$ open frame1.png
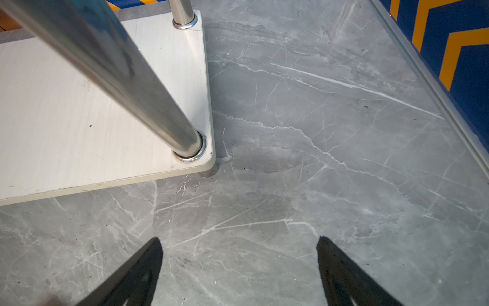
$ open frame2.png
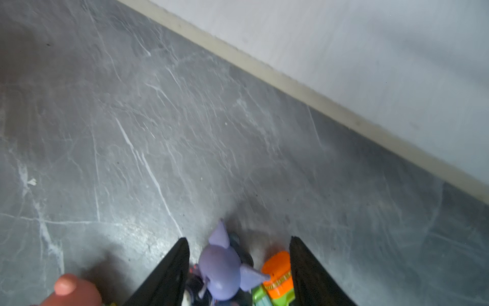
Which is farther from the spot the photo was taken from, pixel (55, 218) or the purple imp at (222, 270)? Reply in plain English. Looking at pixel (55, 218) and the purple imp at (222, 270), the one further back is pixel (55, 218).
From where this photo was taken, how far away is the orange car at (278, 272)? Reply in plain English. The image puts the orange car at (278, 272) at a depth of 4.9 inches.
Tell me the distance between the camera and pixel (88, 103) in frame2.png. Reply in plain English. By my estimate, pixel (88, 103) in frame2.png is 6.4 inches from the camera.
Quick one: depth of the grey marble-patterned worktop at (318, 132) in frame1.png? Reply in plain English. The grey marble-patterned worktop at (318, 132) in frame1.png appears at a camera distance of 8.6 inches.
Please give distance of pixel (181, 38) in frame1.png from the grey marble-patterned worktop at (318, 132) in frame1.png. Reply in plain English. The grey marble-patterned worktop at (318, 132) in frame1.png lies at a distance from pixel (181, 38) in frame1.png of about 7.8 inches.
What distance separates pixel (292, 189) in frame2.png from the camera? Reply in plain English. By my estimate, pixel (292, 189) in frame2.png is 6.1 inches from the camera.
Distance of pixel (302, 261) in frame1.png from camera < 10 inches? Yes.
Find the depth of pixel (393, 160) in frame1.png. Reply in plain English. The distance from the camera to pixel (393, 160) in frame1.png comes out to 7.9 inches.
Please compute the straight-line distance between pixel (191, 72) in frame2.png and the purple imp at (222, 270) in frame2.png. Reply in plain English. Measured point to point, pixel (191, 72) in frame2.png and the purple imp at (222, 270) in frame2.png are 6.3 inches apart.
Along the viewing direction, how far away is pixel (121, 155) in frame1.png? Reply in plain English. The scene depth at pixel (121, 155) in frame1.png is 6.1 inches.
